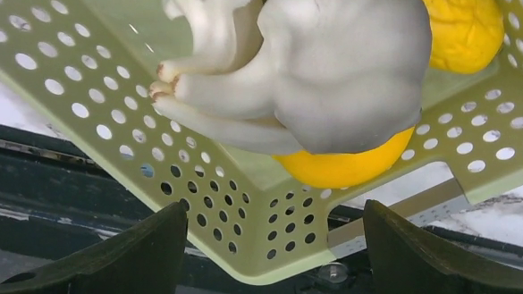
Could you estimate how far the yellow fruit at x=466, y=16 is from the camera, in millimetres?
Around 161 mm.

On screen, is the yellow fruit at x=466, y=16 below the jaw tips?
No.

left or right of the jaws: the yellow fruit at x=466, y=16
Should be right.

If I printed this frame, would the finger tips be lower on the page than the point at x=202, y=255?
No.

